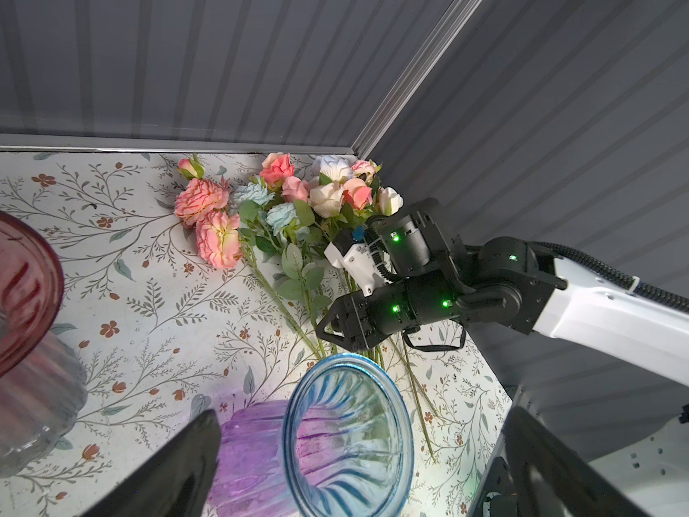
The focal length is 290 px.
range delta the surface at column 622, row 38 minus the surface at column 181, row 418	12.4cm
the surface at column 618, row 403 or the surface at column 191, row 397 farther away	the surface at column 618, row 403
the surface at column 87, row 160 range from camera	41.1cm
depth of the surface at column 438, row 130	69.7cm
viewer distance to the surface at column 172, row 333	36.4cm
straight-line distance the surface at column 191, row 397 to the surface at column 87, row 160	32.8cm
